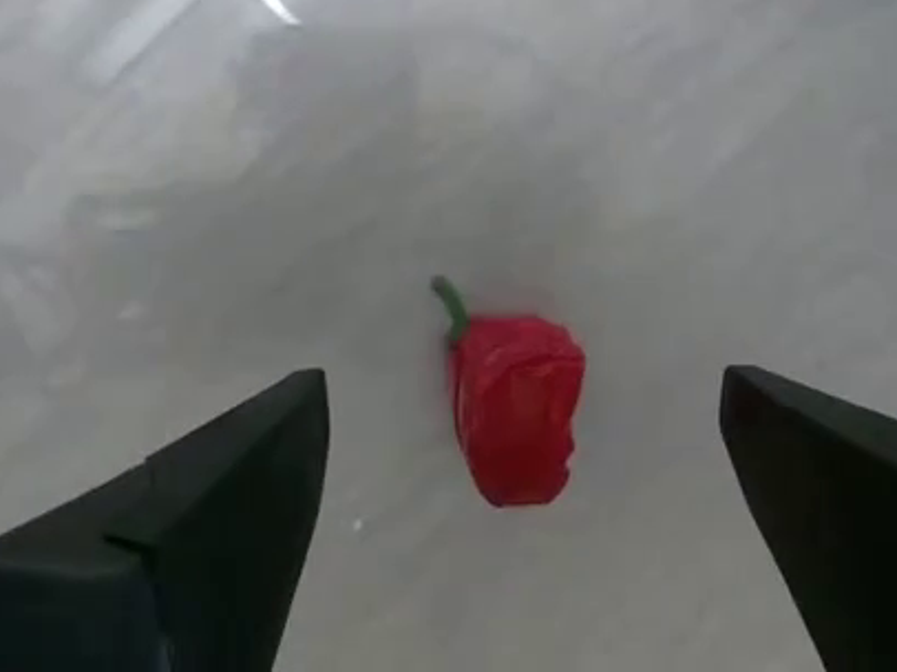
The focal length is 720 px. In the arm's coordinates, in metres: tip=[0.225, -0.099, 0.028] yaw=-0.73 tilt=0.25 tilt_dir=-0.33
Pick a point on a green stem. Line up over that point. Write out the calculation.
Green stem: at (456, 310)
Going straight down, the gripper lands at: (492, 369)
Gap right in the picture: about -0.002 m
Gap up in the picture: about 0.005 m
Picture right, in the arm's axes = (cos(yaw), sin(yaw)) = (cos(-0.73), sin(-0.73)) = (0.745, -0.667)
Picture up, in the arm's axes = (-sin(yaw), cos(yaw)) = (0.667, 0.745)
Move = gap right * picture right + gap up * picture up = -0.002 * (0.745, -0.667) + 0.005 * (0.667, 0.745) = (0.002, 0.005) m
Target = tip + move = (0.225, -0.099) + (0.002, 0.005) = (0.227, -0.094) m
Length of the move = sqrt(0.002^2 + 0.005^2) = 0.005 m
Already lined up (within 0.02 m)? 0.005 < 0.02, so yes
